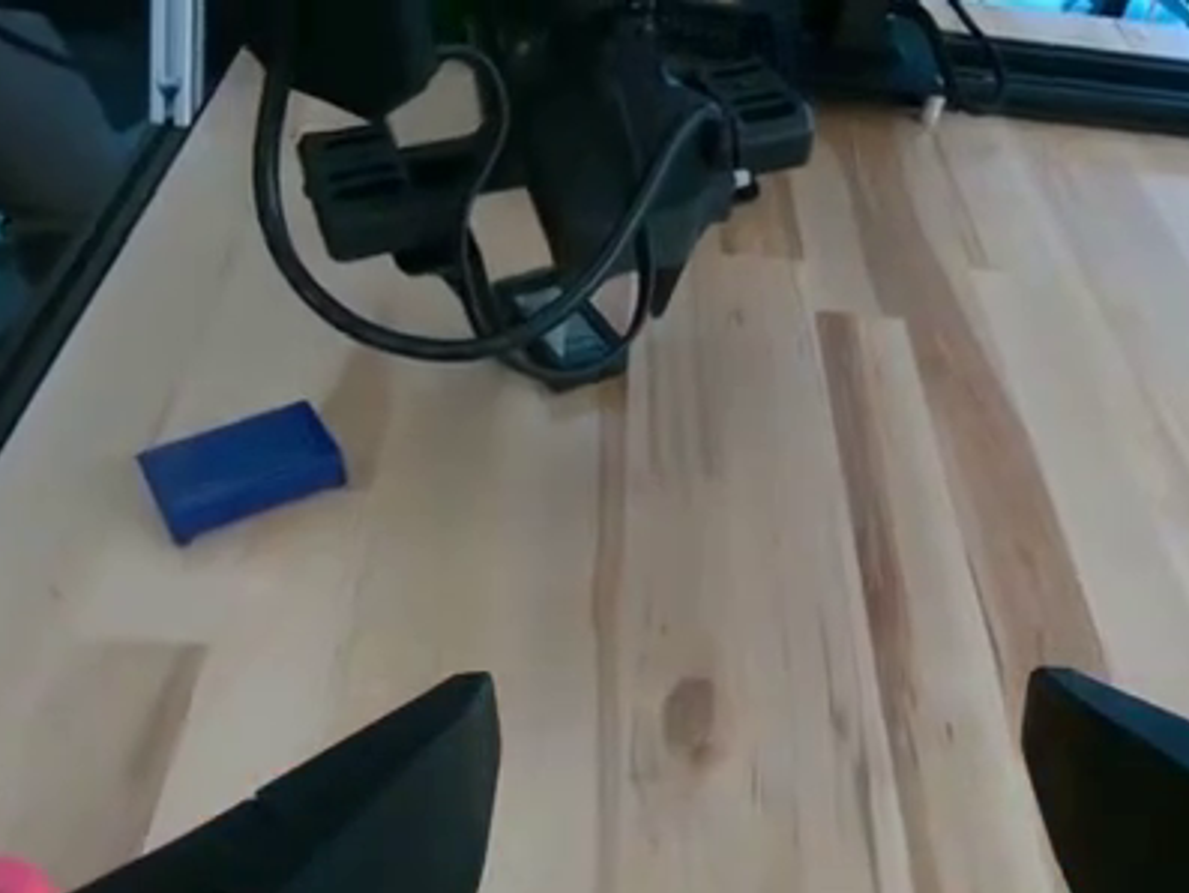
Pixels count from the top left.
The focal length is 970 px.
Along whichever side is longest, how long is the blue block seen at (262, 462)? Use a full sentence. In real life, the blue block seen at (262, 462) is about 61 millimeters long.
